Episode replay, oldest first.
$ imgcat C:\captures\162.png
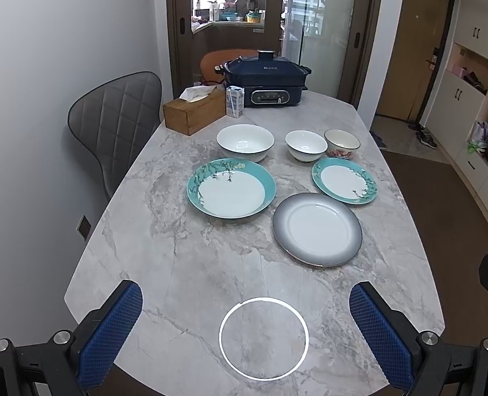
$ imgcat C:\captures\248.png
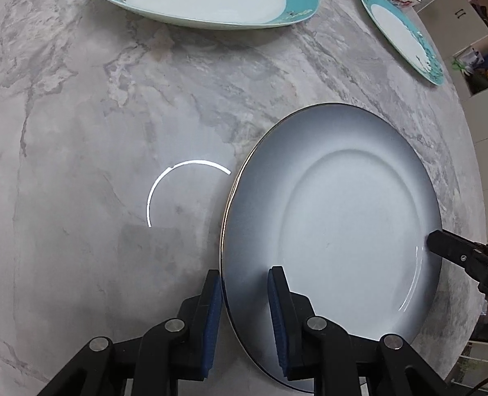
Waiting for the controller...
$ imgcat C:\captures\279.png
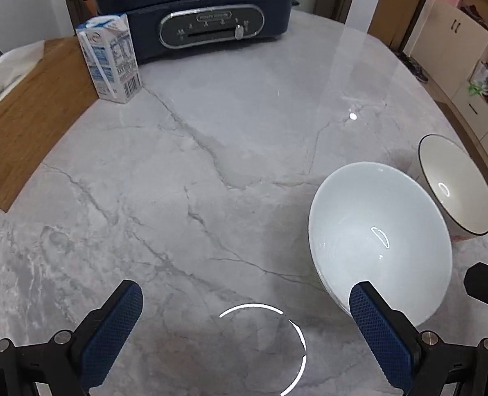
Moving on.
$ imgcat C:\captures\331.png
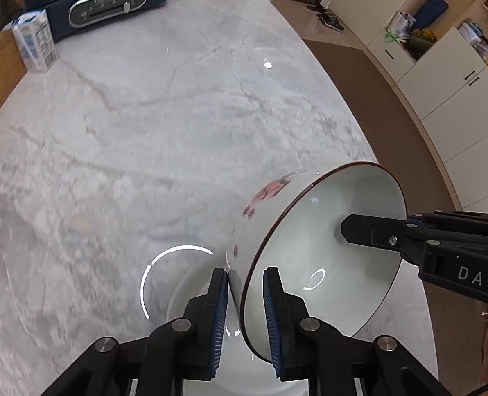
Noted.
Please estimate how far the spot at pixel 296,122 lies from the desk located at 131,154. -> I'd say 267 millimetres.
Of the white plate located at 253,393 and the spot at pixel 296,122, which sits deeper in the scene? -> The spot at pixel 296,122 lies farther out.
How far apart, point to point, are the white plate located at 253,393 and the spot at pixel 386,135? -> I'd say 2011 millimetres.
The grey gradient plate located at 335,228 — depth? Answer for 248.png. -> 140 millimetres from the camera.
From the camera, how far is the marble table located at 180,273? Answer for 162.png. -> That's 472 millimetres.
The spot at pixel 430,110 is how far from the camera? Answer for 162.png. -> Maybe 2828 millimetres.
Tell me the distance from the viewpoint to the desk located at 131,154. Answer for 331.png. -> I'd estimate 313 millimetres.
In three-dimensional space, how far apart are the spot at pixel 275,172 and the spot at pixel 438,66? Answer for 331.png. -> Around 2502 millimetres.
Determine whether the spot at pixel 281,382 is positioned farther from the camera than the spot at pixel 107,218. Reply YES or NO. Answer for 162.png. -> NO
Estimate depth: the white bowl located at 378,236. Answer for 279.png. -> Close to 200 millimetres.
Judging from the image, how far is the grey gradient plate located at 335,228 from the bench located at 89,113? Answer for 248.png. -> It comes to 157 millimetres.
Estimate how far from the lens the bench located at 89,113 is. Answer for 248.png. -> The depth is 119 millimetres.
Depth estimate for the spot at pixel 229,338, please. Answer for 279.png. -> It's 180 millimetres away.
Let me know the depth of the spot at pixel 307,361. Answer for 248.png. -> The camera is 63 millimetres from the spot at pixel 307,361.
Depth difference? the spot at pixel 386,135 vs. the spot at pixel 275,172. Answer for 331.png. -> Estimated 1369 millimetres.
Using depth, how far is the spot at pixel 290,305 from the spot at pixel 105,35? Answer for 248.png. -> I'd say 196 millimetres.
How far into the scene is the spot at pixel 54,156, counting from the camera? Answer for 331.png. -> Maybe 281 millimetres.
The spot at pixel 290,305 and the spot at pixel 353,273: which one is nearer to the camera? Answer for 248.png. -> the spot at pixel 290,305
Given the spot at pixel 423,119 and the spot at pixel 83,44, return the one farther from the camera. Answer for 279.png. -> The spot at pixel 423,119 is further.
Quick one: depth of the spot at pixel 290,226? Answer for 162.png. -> Maybe 557 millimetres.
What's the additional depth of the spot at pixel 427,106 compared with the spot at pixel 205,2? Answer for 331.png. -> Close to 1406 millimetres.
